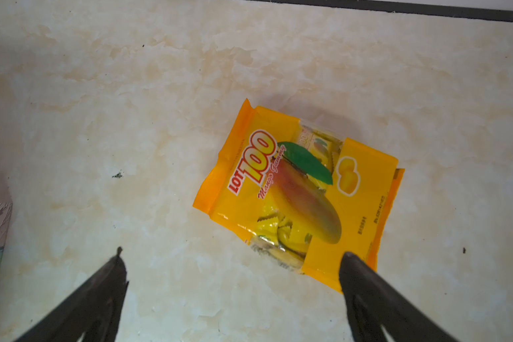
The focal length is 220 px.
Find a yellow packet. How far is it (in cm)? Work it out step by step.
Location: (301, 189)
Edge pixels: (274, 258), (331, 133)
Size in pixels = √((331 - 274)² + (258 - 133)²) = 137 px
Real size ≈ 13.1 cm
Distance = focal length × real size / size in pixels = 220 × 13.1 / 137 = 21.0 cm
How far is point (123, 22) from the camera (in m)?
0.36
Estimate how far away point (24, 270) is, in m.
0.27
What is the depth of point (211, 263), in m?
0.26
